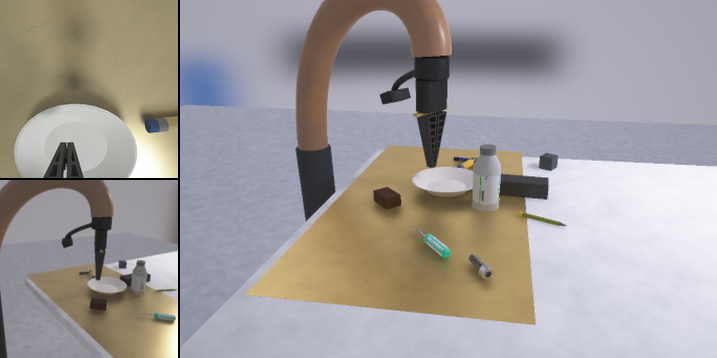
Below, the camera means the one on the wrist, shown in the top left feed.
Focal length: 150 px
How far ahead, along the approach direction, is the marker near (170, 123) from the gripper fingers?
2.8cm

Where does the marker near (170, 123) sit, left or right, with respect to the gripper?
Right

